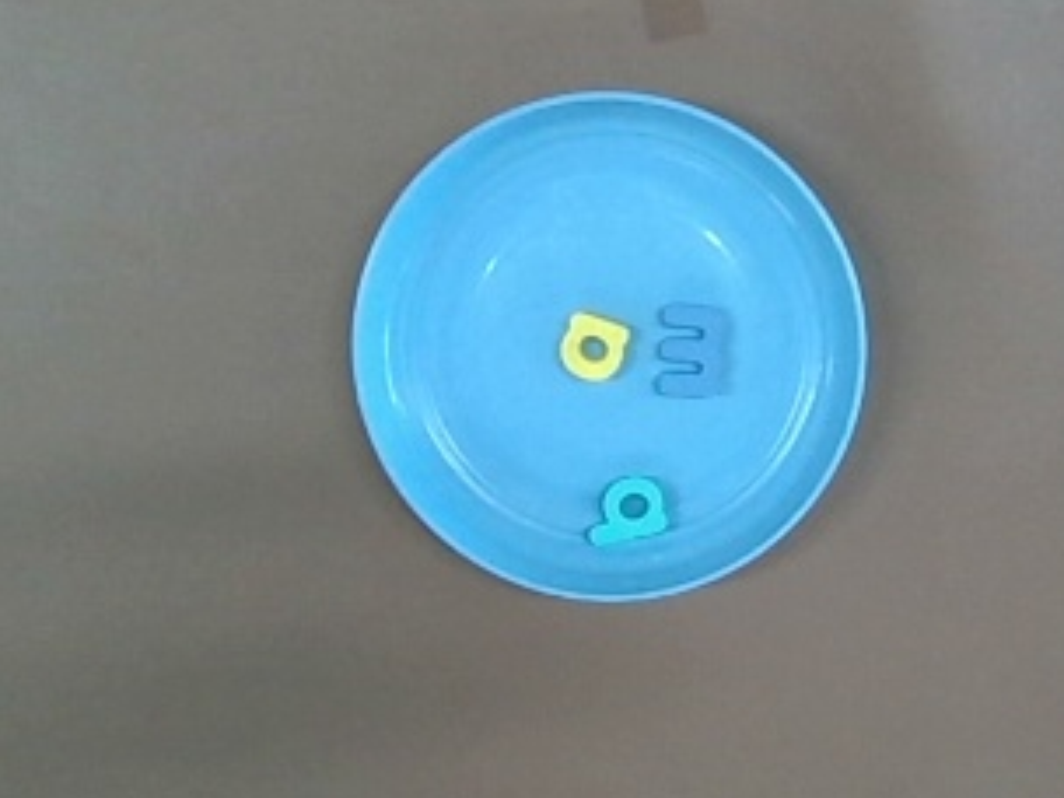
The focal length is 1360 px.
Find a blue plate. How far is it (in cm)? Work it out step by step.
Position in the image: (477, 264)
Opposite edges: (351, 346), (869, 346)
Apparent span = 869 − 351 = 518 px
True span ≈ 20.0 cm
Distance from the camera = focal length × true span / apparent span = 1360 × 20.0 / 518 = 52.5 cm
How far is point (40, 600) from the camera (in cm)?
55.4
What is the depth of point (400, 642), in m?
0.56
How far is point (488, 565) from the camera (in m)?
0.53
